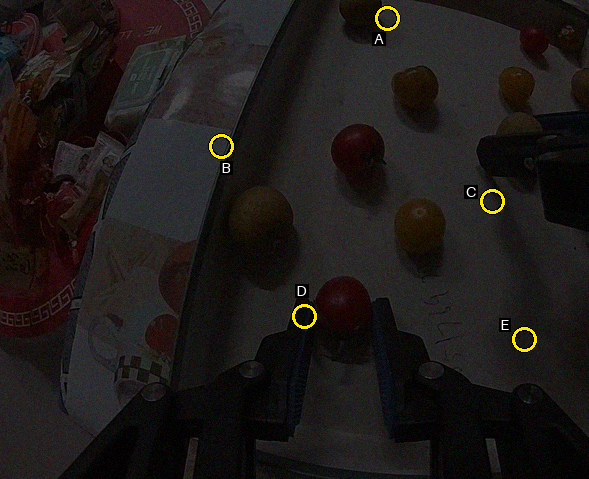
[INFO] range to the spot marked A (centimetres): 16.6
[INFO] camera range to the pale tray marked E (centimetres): 11.5
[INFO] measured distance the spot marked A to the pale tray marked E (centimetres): 20.1
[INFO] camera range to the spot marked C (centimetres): 13.1
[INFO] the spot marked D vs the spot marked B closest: spot marked D
